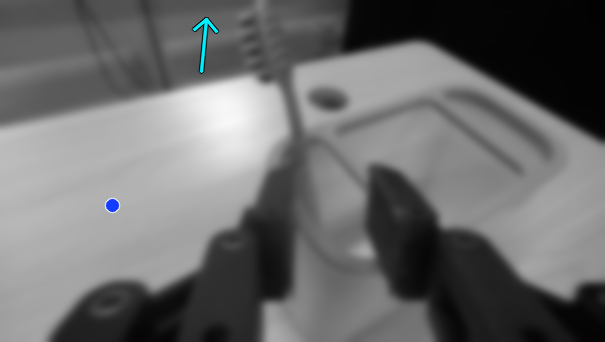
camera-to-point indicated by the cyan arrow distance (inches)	53
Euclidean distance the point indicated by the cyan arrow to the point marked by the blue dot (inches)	52
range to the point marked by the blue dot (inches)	10
